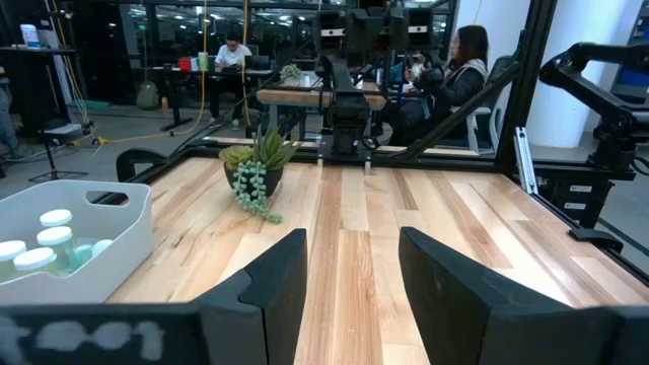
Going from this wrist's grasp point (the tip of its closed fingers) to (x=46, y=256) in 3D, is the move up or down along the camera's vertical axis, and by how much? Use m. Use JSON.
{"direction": "down", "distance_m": 0.042}

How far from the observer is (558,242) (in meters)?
0.470

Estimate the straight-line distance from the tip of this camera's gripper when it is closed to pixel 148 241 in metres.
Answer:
0.363

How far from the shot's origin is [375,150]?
797 millimetres

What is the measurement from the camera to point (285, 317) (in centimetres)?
7.4

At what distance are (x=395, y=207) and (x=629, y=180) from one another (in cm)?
57.1

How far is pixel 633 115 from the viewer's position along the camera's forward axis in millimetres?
615

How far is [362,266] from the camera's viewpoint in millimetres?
399

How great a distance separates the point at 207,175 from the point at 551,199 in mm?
753

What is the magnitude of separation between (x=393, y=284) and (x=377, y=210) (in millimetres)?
191

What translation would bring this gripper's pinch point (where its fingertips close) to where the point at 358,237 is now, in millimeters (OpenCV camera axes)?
(34, 54, 354)

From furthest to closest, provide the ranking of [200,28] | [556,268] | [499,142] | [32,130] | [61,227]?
[200,28]
[32,130]
[499,142]
[556,268]
[61,227]

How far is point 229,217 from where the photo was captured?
504 millimetres

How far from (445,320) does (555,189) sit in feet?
2.667

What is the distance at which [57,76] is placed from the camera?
319.4cm

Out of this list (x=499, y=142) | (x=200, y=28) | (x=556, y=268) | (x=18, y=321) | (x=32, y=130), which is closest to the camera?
(x=18, y=321)

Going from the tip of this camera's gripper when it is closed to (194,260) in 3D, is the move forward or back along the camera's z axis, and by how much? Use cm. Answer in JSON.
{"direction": "forward", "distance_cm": 28.6}

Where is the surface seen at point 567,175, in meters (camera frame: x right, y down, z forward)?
(0.530, -0.022, 0.717)

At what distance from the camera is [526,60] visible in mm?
645

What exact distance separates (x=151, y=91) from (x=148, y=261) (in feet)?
14.073

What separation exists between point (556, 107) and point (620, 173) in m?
3.328

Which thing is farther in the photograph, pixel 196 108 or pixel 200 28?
pixel 196 108

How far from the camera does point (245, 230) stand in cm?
47.0

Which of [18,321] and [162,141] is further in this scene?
[162,141]

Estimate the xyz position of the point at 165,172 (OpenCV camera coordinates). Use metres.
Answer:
(-0.331, -0.027, 0.671)

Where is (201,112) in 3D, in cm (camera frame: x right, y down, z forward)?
(-148.4, -87.2, 386.4)
